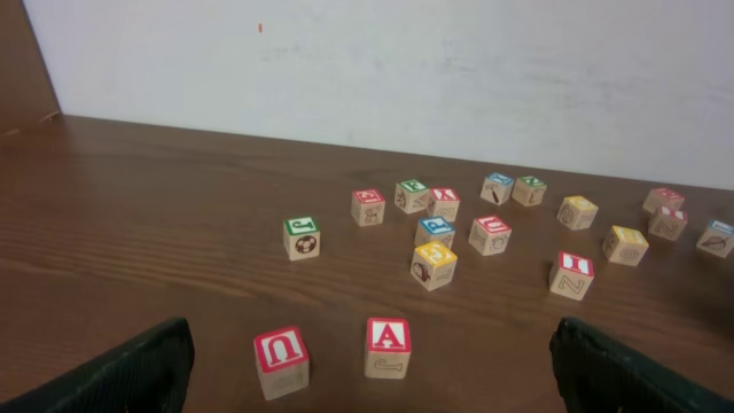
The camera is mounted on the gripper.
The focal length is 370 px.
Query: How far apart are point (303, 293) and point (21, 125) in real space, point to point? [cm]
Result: Estimated: 56.9 centimetres.
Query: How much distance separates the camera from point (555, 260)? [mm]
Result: 376 millimetres or so.
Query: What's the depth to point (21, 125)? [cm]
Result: 56.8 centimetres, roughly.
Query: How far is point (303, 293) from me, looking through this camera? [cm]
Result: Close to 33.3 centimetres.
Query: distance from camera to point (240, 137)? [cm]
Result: I'd estimate 61.7 centimetres.
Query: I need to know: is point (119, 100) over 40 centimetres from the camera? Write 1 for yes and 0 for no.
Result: 1
